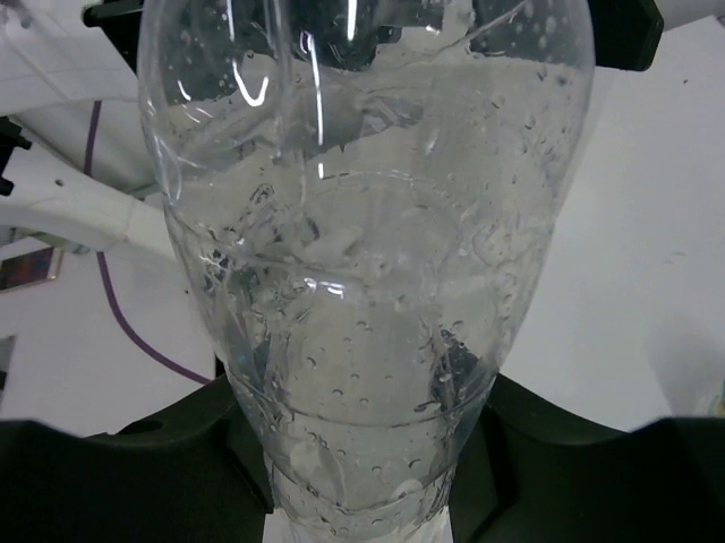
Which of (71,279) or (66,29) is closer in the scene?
(66,29)

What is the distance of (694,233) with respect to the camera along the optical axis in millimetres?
518

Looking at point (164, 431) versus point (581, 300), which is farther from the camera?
point (581, 300)

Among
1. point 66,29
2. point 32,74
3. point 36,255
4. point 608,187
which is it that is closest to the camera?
point 66,29

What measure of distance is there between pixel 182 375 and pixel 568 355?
505 millimetres

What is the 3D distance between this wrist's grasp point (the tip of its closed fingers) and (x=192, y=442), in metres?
0.089

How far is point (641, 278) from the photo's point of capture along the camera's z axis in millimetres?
513

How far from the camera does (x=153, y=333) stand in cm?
67.2

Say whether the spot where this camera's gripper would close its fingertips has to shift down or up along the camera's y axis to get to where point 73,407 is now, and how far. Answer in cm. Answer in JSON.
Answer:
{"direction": "down", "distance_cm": 17.2}

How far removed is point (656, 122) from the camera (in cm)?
59.6

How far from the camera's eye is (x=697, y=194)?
538mm

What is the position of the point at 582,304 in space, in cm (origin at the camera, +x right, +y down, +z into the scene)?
(24.8, 3.3, 51.9)

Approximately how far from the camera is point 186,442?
62 mm

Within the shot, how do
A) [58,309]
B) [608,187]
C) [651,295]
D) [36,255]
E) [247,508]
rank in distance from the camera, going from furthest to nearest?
[36,255], [58,309], [608,187], [651,295], [247,508]

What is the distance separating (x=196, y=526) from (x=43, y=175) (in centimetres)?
40.7

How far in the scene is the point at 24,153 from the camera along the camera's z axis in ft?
1.186

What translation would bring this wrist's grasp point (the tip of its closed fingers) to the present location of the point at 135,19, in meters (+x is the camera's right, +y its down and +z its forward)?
(-0.116, -0.152, 0.074)

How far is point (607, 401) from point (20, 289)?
3.127ft

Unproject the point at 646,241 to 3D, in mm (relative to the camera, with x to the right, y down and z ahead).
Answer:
(331, -43, 531)

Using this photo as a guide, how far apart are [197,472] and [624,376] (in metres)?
0.513

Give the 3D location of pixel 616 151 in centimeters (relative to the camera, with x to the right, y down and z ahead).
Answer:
(33.1, -17.0, 59.4)

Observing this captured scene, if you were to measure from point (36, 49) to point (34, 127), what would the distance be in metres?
0.558

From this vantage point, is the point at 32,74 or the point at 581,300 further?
the point at 581,300

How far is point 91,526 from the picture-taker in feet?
0.149

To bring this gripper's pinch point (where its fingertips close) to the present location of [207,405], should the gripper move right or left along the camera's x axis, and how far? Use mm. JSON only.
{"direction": "left", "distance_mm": 29}

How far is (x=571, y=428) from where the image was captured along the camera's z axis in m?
0.070

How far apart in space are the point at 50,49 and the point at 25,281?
73.9 centimetres
